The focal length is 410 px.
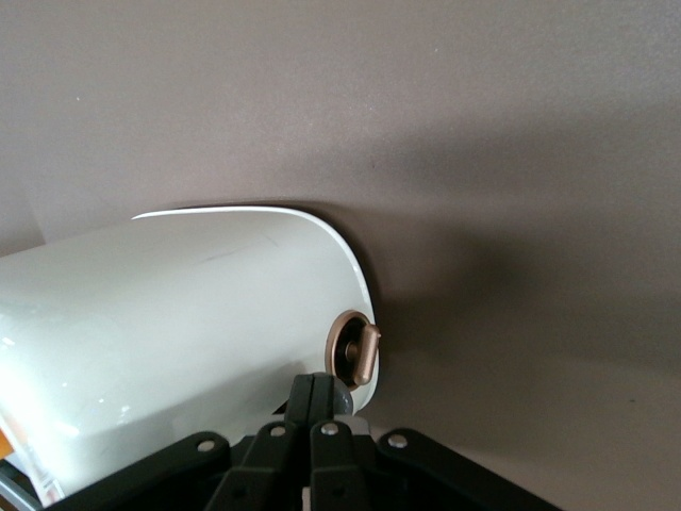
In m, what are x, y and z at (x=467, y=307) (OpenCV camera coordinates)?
(0.062, 0.025, 0.206)

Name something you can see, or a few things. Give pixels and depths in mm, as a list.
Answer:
- button [356, 352]: 198 mm

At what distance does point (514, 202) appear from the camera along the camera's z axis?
0.587 feet

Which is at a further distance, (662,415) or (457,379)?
(457,379)

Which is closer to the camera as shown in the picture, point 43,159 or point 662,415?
point 662,415

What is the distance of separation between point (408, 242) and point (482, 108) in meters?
0.07

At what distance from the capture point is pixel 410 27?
0.586 feet

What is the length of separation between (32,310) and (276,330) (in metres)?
0.08

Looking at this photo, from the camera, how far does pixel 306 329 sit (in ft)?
0.58

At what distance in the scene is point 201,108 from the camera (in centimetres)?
26.0

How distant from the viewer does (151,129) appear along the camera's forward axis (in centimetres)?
29.1

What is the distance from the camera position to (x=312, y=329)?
0.18 meters

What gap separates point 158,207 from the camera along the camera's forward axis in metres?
0.32

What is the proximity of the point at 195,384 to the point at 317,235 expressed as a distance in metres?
0.10

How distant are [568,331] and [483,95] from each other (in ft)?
0.36

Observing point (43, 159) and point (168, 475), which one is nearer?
point (168, 475)

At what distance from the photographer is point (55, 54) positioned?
1.068 ft

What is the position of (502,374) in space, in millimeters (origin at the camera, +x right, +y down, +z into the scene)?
(80, 60, 208)
